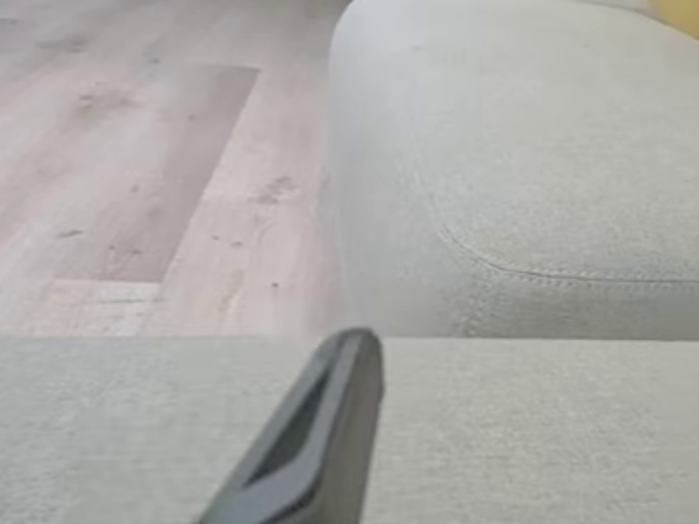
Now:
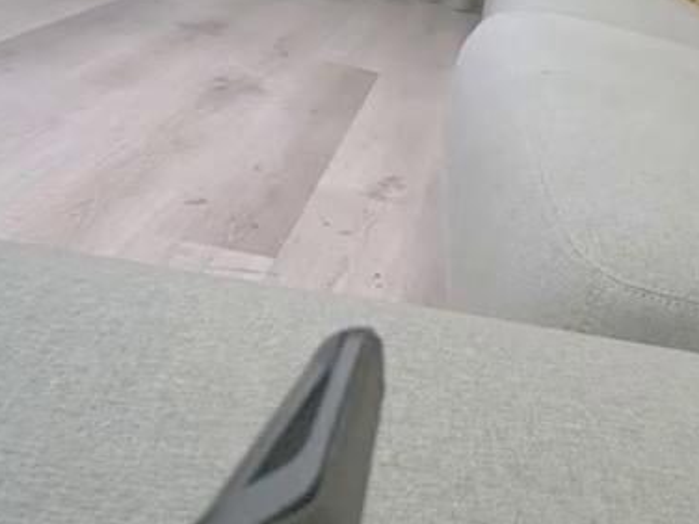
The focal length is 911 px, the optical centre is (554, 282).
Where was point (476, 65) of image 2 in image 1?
[348, 50]
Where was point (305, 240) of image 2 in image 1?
[194, 258]
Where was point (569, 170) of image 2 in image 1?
[444, 151]
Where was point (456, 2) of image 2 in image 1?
out of view
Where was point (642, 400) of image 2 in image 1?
[515, 416]
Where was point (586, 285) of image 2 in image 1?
[470, 277]
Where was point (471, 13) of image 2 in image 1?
out of view
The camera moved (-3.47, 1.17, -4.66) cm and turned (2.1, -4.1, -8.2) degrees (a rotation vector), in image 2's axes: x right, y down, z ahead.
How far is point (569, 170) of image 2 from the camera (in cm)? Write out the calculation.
Same point in image 1: (444, 151)
Lens distortion: small
Without the rotation = (444, 151) rotated by (-2.1, 4.1, 8.2) degrees = (527, 176)
Shift in x = 527 - 569 = -42 px
Pixels from centre = 527 - 554 = -27 px
Depth = (focal length × move right - pixels from centre × move ahead) / shift = (911 × (-3.47) - (-27) × (-4.66)) / (-42) = (-3161.17 - 125.82) / (-42) = -3286.99 / (-42) = 78.3 cm
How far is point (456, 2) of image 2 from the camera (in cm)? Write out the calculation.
Same point in image 1: out of view, so can't triangulate
Estimated depth ≈ 361.5 cm
